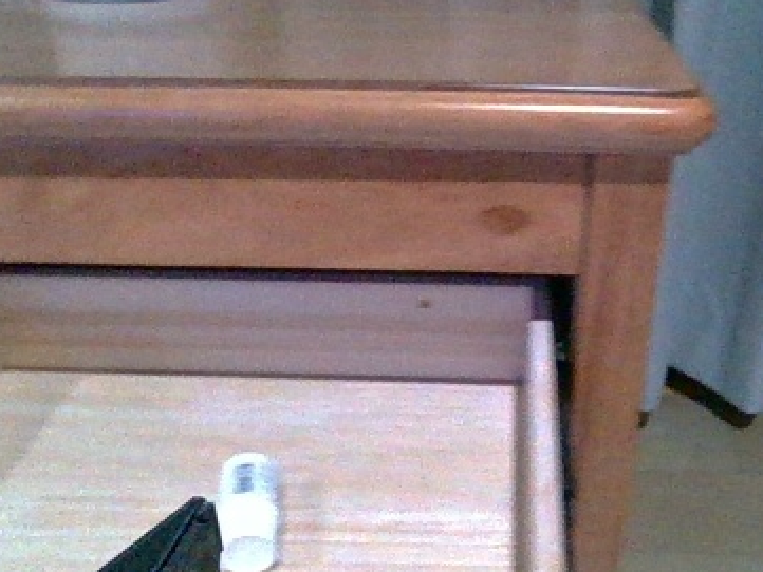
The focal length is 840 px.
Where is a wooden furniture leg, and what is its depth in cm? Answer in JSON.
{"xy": [626, 201], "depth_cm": 40.0}
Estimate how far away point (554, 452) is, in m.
0.330
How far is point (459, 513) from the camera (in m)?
0.380
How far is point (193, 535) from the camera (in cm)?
9.4
